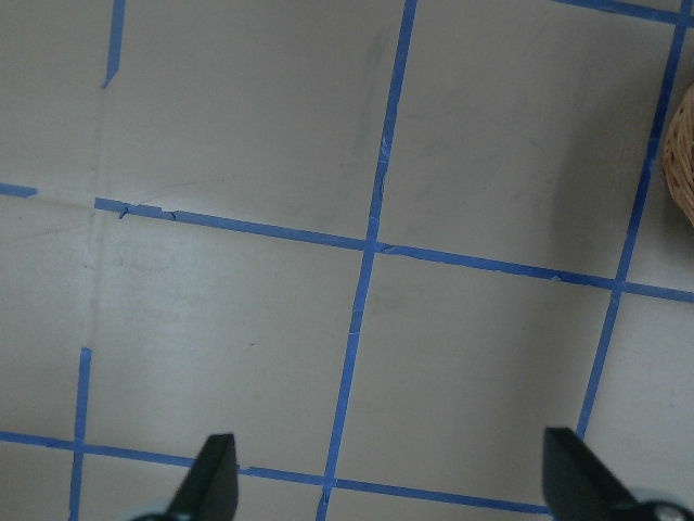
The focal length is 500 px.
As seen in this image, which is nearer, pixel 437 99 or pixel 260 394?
pixel 437 99

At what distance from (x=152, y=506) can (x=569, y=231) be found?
48.3 centimetres

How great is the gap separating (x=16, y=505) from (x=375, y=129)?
0.507 meters

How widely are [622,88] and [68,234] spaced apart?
50.9cm

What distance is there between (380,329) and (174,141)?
0.250m

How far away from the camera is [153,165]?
0.445m

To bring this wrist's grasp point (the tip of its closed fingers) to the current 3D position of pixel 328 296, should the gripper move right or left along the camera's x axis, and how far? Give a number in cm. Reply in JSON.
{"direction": "left", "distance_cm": 3.1}

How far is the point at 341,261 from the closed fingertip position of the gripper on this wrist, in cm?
30.8

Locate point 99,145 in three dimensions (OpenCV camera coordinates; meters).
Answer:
(-0.219, -0.100, 0.441)

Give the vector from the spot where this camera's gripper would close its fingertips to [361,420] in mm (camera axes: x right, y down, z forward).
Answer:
(0, 97, 329)

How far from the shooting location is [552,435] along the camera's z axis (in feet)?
0.455

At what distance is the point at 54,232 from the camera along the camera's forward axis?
1.487ft

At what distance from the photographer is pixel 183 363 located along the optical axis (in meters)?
0.476

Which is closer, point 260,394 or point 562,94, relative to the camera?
point 562,94

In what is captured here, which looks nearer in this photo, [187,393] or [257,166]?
[257,166]

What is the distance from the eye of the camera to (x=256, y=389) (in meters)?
0.481

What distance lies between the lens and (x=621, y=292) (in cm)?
47.3

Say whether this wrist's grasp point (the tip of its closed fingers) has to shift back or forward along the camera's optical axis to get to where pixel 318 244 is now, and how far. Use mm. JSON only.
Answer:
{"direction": "forward", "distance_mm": 299}

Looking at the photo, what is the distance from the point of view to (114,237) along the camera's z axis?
455mm

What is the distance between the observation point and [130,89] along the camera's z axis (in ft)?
1.423

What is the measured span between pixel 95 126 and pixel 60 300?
0.531 feet

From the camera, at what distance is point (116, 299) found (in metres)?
0.464

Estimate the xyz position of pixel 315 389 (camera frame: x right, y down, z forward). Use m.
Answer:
(-0.033, 0.123, 0.483)

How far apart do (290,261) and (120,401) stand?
0.697ft

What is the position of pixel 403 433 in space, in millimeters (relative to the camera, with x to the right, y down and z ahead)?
(53, 169, 492)
